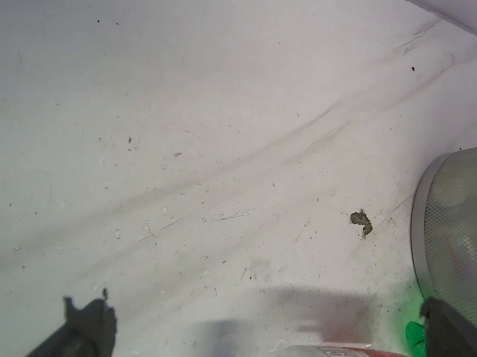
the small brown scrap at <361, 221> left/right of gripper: right
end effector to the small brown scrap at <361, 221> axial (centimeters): 18.9
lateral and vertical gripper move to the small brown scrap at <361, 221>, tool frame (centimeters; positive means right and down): (9.2, 12.5)
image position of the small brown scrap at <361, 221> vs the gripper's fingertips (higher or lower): higher
